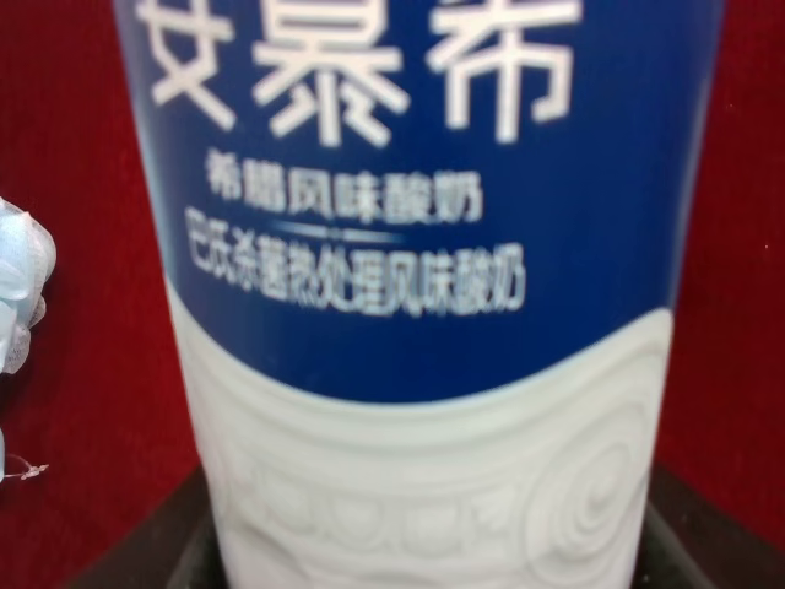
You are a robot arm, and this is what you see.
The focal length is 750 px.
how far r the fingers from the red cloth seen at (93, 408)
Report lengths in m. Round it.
About 0.31m.

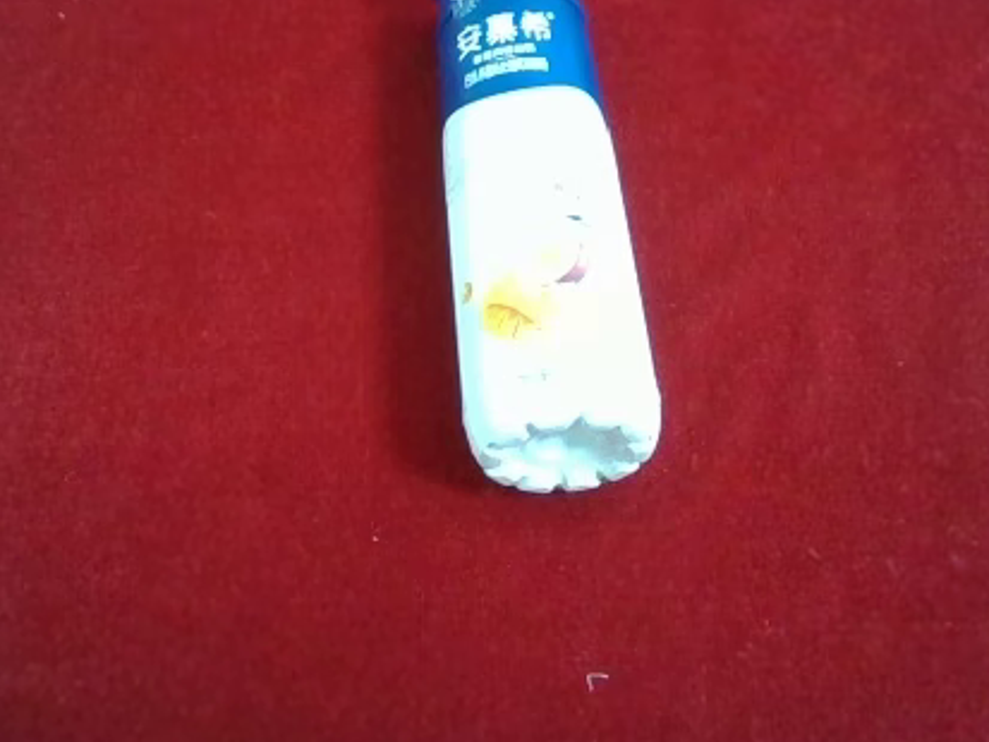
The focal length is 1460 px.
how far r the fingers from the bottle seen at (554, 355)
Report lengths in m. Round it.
About 0.24m.

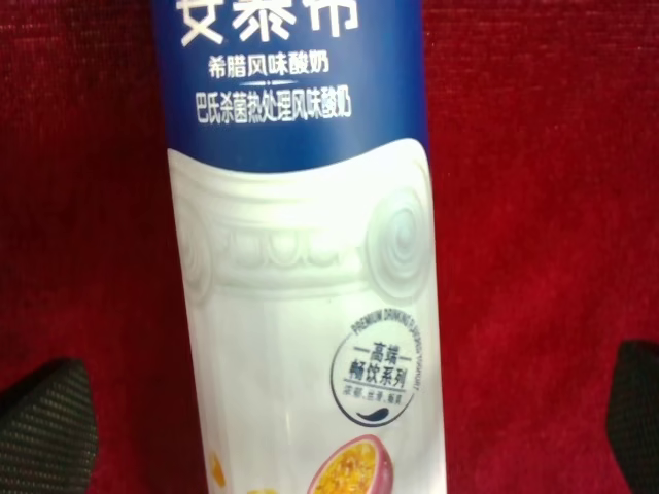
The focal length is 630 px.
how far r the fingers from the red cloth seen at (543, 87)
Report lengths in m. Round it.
About 0.08m.

